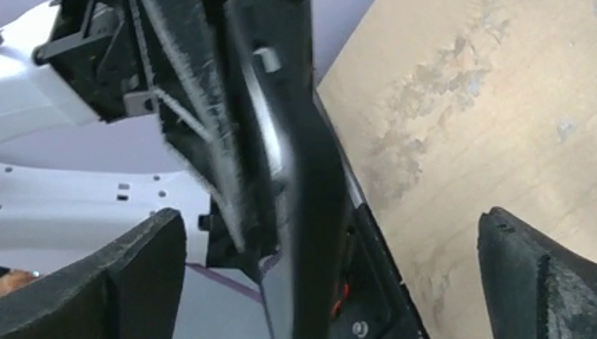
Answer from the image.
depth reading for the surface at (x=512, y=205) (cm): 42.0
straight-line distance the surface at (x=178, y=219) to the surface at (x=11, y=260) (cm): 38.4
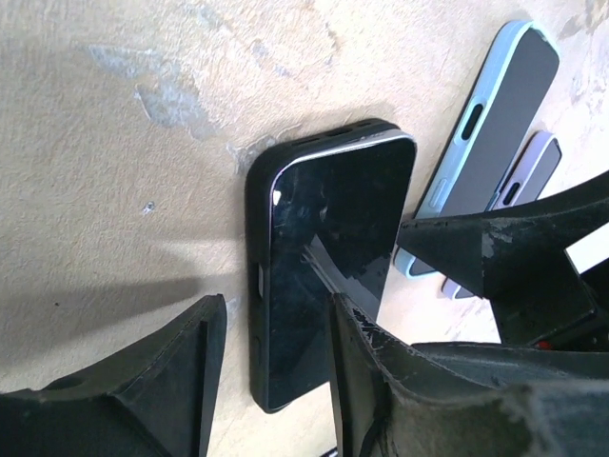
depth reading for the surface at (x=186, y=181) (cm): 12.5
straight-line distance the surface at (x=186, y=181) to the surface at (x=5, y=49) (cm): 5.5
